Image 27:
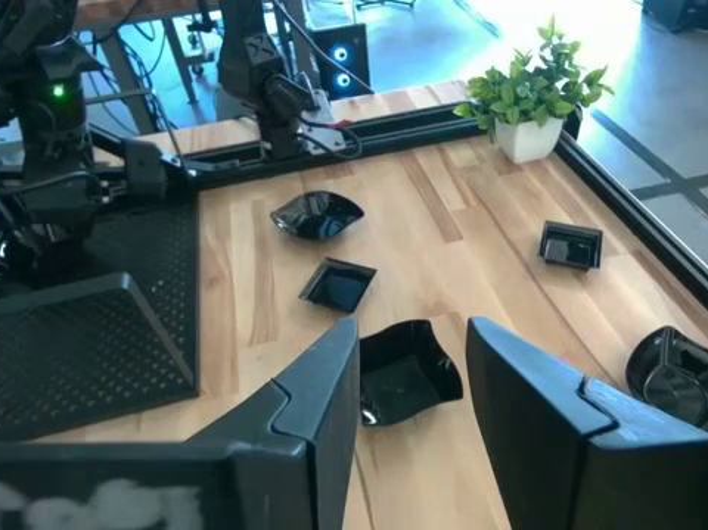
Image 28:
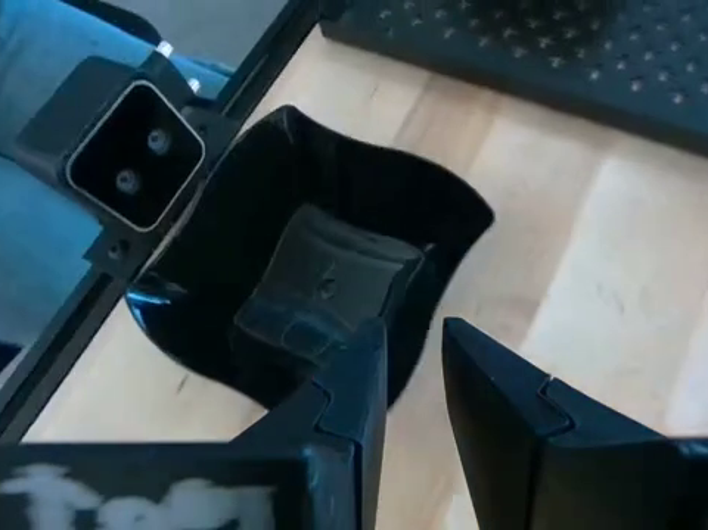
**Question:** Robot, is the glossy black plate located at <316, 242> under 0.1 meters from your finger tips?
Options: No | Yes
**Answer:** Yes

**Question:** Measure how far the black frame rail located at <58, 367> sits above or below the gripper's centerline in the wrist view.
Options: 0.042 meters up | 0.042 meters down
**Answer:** 0.042 meters down

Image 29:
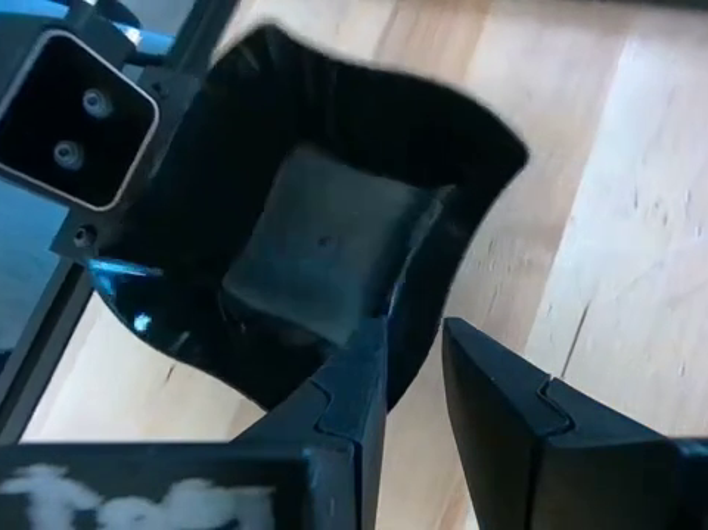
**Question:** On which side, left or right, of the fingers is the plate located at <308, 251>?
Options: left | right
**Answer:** left

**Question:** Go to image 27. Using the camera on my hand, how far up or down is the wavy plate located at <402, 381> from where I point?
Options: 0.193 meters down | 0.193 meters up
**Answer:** 0.193 meters down

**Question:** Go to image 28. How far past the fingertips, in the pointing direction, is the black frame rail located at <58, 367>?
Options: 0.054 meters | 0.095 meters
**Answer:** 0.054 meters

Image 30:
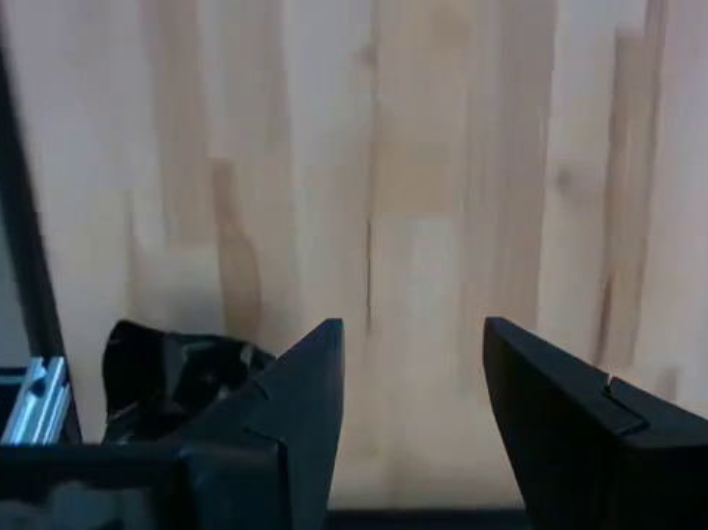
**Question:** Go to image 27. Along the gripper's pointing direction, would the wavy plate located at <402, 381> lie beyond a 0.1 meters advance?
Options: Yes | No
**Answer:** Yes

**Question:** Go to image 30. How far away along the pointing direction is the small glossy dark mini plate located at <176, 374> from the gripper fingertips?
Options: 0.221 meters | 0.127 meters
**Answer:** 0.127 meters

